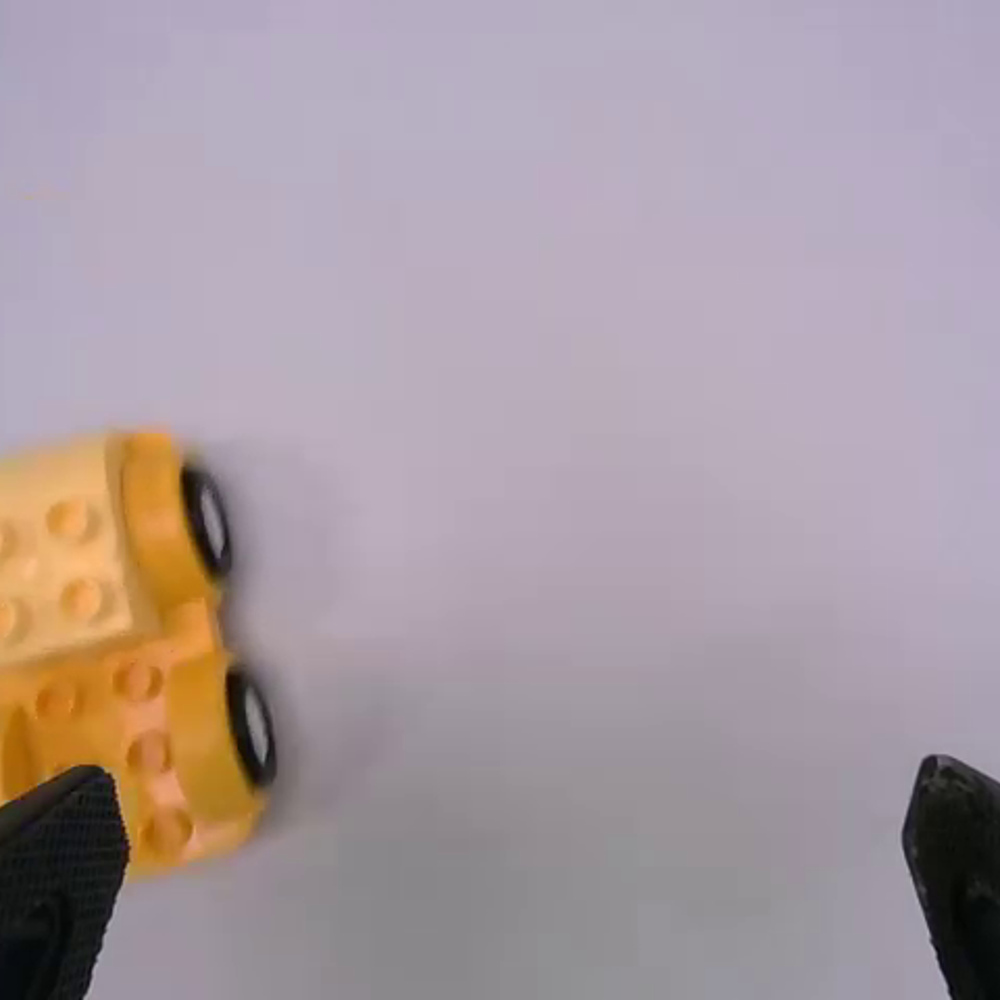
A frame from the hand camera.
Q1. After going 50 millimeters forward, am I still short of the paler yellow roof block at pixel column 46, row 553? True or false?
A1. true

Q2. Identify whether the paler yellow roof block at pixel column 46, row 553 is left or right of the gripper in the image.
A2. left

